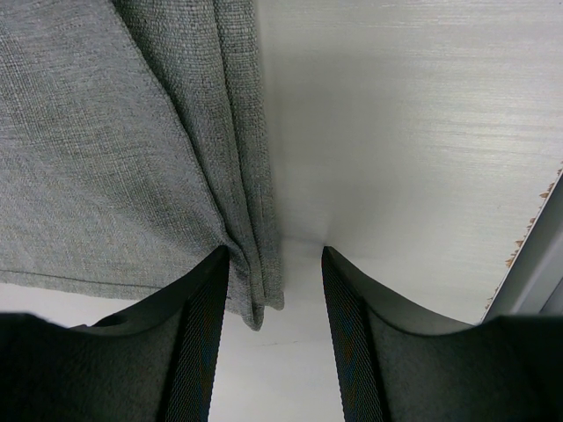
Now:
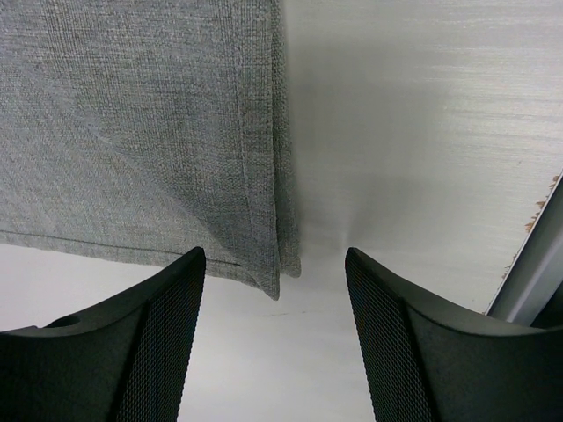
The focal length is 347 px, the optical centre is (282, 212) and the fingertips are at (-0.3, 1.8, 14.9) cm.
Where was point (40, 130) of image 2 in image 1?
[21, 172]
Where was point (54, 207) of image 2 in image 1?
[35, 245]
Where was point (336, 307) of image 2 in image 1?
[319, 335]
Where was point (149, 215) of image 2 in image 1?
[132, 252]
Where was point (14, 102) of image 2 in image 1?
out of view
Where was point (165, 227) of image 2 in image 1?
[149, 263]
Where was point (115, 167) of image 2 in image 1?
[98, 208]
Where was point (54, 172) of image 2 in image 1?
[34, 211]
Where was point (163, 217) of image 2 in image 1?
[146, 254]
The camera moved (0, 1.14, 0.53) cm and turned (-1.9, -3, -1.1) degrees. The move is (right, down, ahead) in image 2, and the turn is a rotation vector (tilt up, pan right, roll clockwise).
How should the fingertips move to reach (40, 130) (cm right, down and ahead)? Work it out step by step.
Same point in image 1: (21, 172)
Lens distortion: small
Without the rotation = (21, 172) rotated by (1.9, 3, 1.1) degrees = (48, 157)
Disparity in y = 157 - 130 = 27 px
Pixels from centre = 157 - 212 = -55 px
Depth = (focal length · move down - pixels from centre · move ahead) / disparity = (347 · 1.14 - (-55) · 0.53) / 27 = (395.58 - (-29.15)) / 27 = 424.73 / 27 = 15.7 cm
Right of the camera ≈ -11.1 cm
Down from the camera ≈ -3.8 cm
Offset = (right, down, depth) - fingertips = (-11.1, -3.8, 15.7) - (-0.3, 1.8, 14.9) = (-10.8, -5.6, 0.8) cm
Would closing now pinch that exact spot? no
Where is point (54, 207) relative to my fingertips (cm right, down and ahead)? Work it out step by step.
Same point in image 1: (35, 245)
Lens distortion: small
Without the rotation = (35, 245) rotated by (1.9, 3, 1.1) degrees = (61, 228)
Disparity in y = 228 - 207 = 21 px
Pixels from centre = 228 - 212 = 16 px
Depth = (focal length · move down - pixels from centre · move ahead) / disparity = (347 · 1.14 - 16 · 0.53) / 21 = (395.58 - 8.48) / 21 = 387.1 / 21 = 18.4 cm
Right of the camera = (x - centre x) · depth / focal length = (54 - 282) · 18.4 / 347 = -12.1 cm
Down from the camera = (y - centre y) · depth / focal length = (207 - 212) · 18.4 / 347 = -0.3 cm
Offset = (right, down, depth) - fingertips = (-12.1, -0.3, 18.4) - (-0.3, 1.8, 14.9) = (-11.8, -2.1, 3.5) cm
Would closing now pinch that exact spot? no
